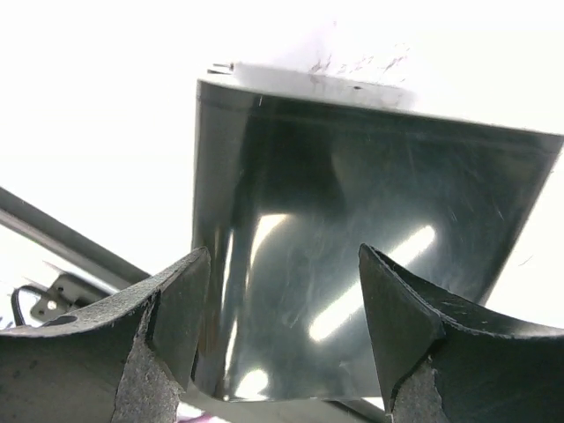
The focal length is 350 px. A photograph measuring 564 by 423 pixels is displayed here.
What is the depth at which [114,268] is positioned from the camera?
0.375m

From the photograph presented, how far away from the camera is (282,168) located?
0.488ft

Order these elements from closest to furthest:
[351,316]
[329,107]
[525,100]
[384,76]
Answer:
1. [329,107]
2. [351,316]
3. [384,76]
4. [525,100]

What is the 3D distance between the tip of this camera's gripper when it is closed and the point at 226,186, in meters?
0.039

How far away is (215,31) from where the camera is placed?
11.37 inches

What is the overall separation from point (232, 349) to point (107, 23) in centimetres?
27.0

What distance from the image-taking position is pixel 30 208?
0.334 metres

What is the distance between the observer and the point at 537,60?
13.20 inches

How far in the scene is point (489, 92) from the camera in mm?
343

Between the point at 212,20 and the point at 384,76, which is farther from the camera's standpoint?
the point at 384,76

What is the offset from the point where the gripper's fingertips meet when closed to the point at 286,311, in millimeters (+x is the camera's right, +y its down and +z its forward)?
(2, 33, 31)

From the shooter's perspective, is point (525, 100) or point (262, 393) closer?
point (262, 393)

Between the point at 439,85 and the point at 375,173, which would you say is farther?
the point at 439,85

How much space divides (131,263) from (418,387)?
0.353m

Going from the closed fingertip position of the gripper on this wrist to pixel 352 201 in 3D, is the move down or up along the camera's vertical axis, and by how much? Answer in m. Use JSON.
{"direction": "up", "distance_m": 0.024}

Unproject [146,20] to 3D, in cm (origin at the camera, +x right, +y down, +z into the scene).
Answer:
(-11.5, -15.7, 27.9)

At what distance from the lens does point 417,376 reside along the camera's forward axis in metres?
0.086

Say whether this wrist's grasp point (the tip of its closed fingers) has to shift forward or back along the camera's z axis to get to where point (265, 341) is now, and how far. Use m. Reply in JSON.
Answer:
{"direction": "forward", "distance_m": 0.040}

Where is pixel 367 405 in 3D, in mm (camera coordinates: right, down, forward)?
(126, 305, 541)

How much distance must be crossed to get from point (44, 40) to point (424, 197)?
31.3 centimetres

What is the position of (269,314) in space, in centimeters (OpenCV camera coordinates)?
(-0.9, 5.3, 18.0)

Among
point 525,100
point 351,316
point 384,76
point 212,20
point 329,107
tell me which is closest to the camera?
point 329,107

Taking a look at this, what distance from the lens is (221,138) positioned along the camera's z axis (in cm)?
14.4

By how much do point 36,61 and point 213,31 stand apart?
147 mm

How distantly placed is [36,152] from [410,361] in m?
0.355

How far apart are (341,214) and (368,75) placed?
0.213 meters

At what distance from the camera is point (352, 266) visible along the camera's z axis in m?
0.172
